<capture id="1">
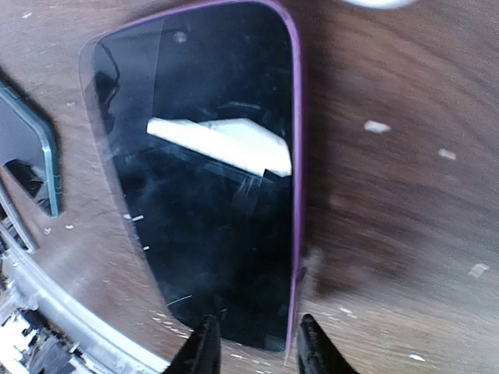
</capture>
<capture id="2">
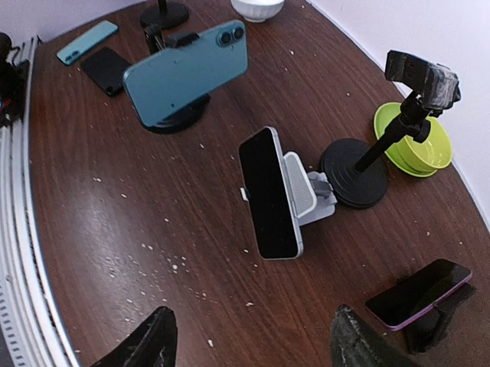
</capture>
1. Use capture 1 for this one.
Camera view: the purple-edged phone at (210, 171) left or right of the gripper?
Left
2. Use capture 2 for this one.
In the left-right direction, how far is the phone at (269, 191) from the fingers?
Right by 2.1 cm
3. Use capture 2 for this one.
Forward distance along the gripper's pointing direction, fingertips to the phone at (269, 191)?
19.5 cm
